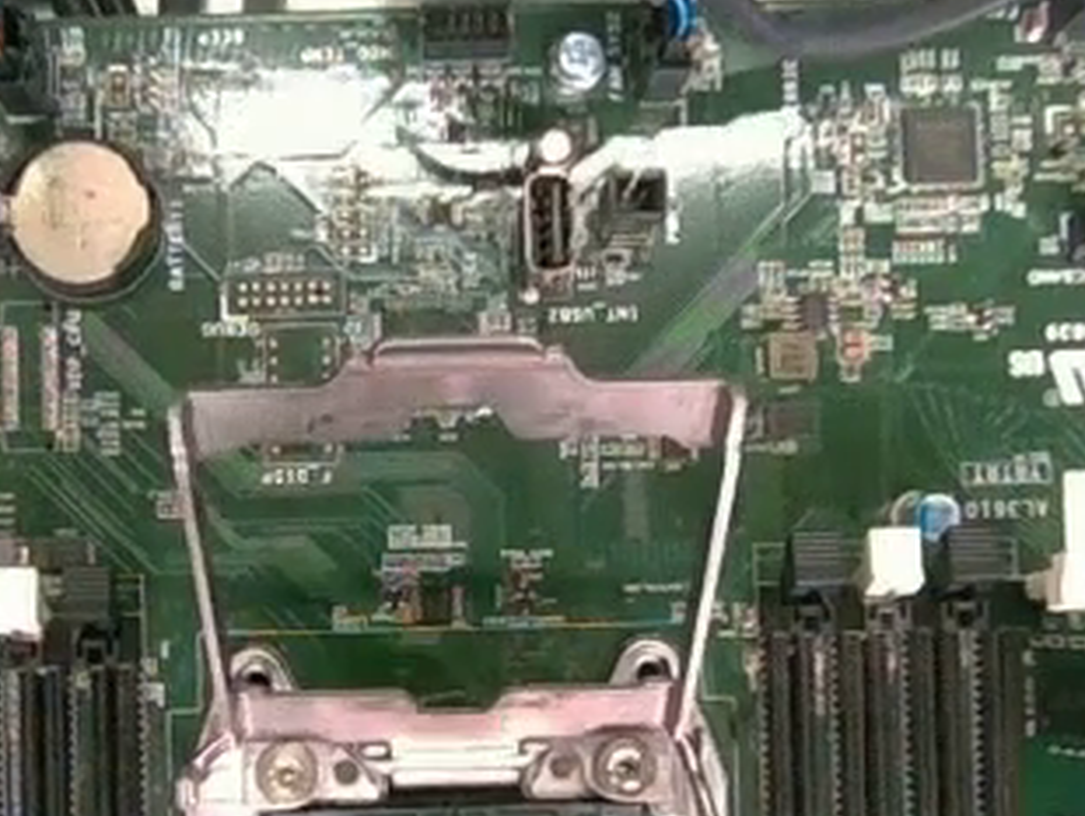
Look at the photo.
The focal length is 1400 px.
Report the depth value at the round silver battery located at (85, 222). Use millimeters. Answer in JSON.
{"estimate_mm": 192}

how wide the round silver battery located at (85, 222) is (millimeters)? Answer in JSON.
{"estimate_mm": 21}

